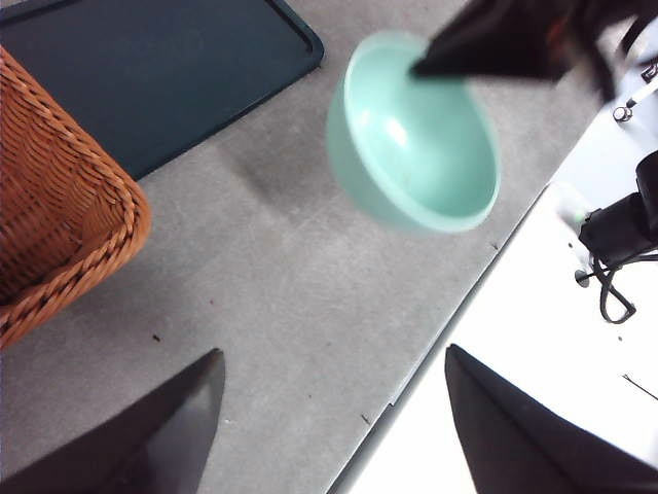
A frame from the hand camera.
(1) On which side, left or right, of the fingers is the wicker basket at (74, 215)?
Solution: left
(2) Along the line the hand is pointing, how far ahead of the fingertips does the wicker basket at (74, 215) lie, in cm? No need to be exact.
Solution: approximately 18cm
